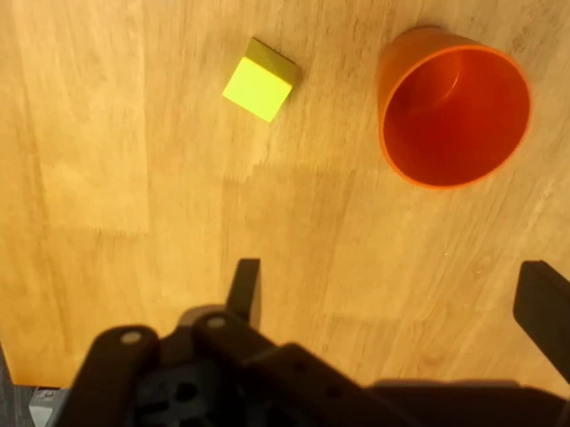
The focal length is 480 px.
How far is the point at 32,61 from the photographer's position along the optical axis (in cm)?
31.1

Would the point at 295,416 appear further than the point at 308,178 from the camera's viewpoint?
No

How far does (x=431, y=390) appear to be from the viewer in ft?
0.307

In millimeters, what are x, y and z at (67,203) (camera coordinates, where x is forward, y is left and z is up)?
(371, 167, 8)

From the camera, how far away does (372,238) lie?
38.5cm

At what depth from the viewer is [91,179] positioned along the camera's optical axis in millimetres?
359

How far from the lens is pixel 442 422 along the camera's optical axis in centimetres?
8.4

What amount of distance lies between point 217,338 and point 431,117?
248 millimetres

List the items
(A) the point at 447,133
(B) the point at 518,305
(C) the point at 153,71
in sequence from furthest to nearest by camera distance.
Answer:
(C) the point at 153,71 > (A) the point at 447,133 > (B) the point at 518,305

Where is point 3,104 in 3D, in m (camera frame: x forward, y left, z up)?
(0.327, 0.189, 0.073)

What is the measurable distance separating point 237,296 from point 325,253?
270 millimetres

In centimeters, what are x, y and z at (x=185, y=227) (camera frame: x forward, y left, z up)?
(38.2, 7.9, -1.1)

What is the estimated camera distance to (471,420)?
0.278 feet

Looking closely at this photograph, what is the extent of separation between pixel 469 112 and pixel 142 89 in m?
0.209

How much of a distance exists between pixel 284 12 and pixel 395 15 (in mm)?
68

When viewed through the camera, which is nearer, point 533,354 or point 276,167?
point 276,167

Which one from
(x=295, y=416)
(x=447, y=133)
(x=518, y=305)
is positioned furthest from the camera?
(x=447, y=133)

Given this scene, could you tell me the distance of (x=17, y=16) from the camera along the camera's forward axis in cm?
29.5

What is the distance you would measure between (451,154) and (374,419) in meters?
0.228

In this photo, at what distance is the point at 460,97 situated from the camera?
29.8 cm

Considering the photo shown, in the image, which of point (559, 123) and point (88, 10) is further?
point (559, 123)

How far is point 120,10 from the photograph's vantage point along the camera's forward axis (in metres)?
0.292

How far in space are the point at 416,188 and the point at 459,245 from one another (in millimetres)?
70
